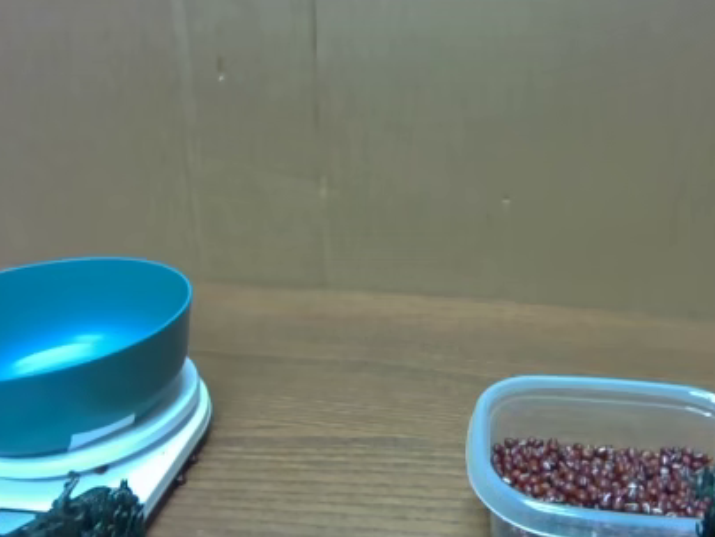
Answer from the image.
Is the bowl at column 32, row 348 placed to the right of the hand?
1) No 2) Yes
Answer: 1) No
Choose right or left: which side of the beans at column 599, row 470 is the gripper on in the image?
1) left 2) right
Answer: 1) left
If the beans at column 599, row 470 were slid to the bowl at column 32, row 348, which way would it move in the image, down or up?
1) up 2) down
Answer: 1) up
